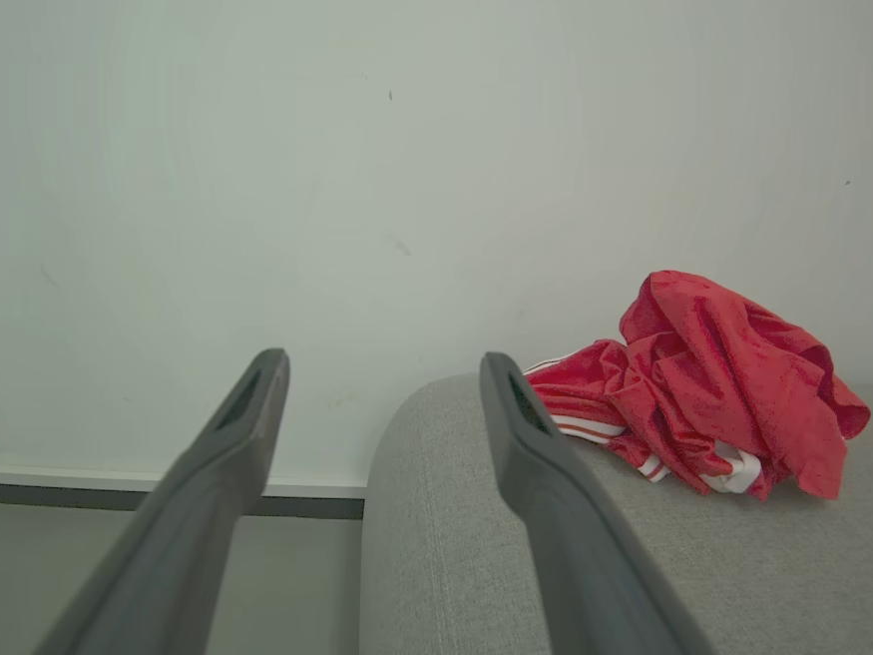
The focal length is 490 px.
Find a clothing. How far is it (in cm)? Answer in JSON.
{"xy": [702, 385], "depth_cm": 29.6}
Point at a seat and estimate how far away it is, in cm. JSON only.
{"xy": [752, 555], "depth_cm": 26.5}
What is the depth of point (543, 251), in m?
0.587
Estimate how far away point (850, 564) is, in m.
0.256
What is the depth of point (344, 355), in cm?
64.1
